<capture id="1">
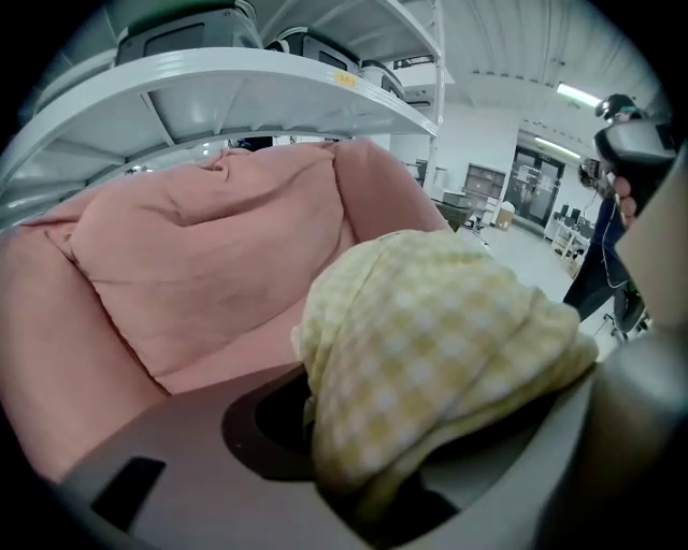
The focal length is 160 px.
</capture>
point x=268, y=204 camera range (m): 0.161
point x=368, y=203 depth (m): 0.268
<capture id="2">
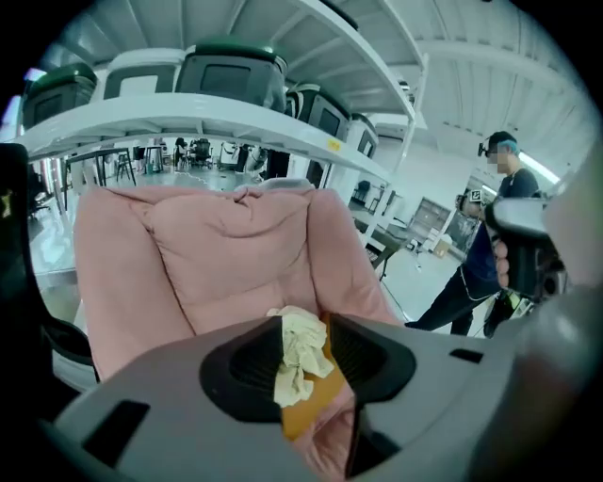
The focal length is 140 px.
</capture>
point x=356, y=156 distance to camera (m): 0.482
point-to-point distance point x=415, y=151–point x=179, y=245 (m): 4.844
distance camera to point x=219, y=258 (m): 0.233
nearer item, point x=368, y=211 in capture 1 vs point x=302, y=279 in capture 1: point x=302, y=279 in capture 1
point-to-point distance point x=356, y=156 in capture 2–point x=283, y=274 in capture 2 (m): 0.503
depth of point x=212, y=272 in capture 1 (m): 0.120
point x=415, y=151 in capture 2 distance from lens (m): 2.842
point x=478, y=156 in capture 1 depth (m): 2.454
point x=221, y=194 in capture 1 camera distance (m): 0.122
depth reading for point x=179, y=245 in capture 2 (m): 0.188
